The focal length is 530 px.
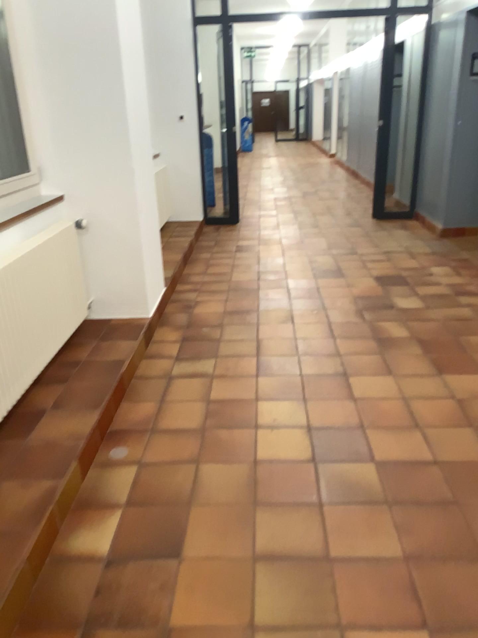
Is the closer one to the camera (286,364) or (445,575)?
(445,575)

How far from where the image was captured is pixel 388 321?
3.60m

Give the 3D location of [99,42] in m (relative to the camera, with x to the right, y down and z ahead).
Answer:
(-0.78, -1.51, 2.95)

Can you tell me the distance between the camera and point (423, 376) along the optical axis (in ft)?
9.43

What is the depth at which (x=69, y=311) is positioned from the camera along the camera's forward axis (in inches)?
121

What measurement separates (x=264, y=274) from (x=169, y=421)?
2.34 m

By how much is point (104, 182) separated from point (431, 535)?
102 inches

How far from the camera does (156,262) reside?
3.60 meters

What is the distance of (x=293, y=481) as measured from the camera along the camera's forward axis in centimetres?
211

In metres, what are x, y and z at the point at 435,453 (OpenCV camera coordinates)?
(0.84, 0.60, 2.24)

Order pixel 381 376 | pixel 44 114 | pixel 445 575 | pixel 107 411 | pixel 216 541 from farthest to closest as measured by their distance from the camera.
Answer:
pixel 44 114 > pixel 381 376 > pixel 107 411 > pixel 216 541 > pixel 445 575

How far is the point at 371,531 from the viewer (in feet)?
6.07

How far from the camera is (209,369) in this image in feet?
9.97

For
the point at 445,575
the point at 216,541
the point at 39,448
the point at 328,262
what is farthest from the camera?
the point at 328,262

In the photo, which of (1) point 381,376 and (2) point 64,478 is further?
(1) point 381,376

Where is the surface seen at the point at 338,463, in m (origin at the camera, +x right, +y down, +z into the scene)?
(0.42, 0.63, 2.20)

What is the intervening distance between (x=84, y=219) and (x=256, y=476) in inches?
79.5

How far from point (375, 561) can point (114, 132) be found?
2630 millimetres

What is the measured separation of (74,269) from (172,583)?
2.07m

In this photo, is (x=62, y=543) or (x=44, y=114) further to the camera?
(x=44, y=114)

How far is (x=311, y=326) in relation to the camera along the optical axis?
3.57 m

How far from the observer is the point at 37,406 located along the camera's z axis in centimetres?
247

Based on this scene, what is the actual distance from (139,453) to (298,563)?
0.88 m
